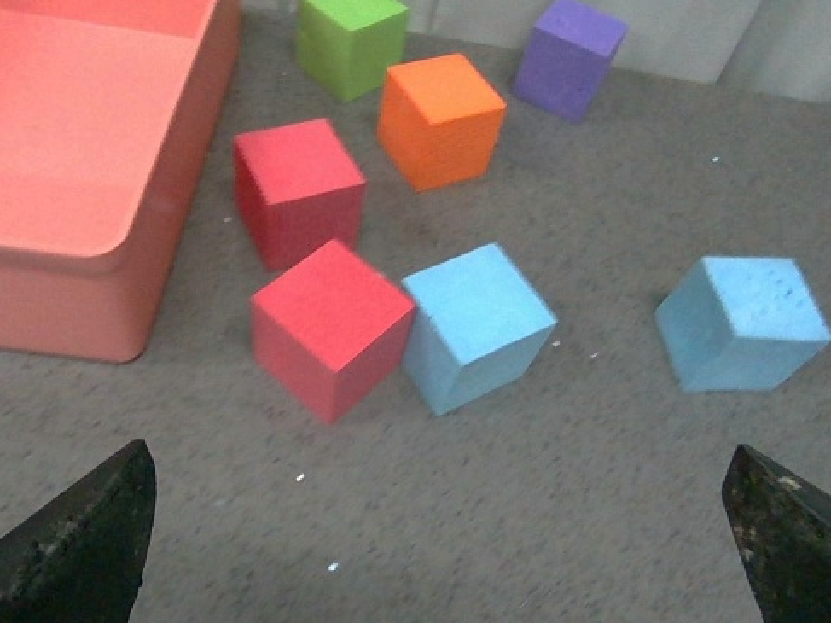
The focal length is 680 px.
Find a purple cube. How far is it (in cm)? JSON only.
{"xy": [574, 43], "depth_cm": 51.4}
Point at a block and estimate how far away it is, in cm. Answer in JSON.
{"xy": [741, 325], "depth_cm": 36.6}
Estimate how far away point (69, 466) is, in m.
0.335
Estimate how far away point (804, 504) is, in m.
0.084
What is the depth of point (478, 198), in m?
0.489
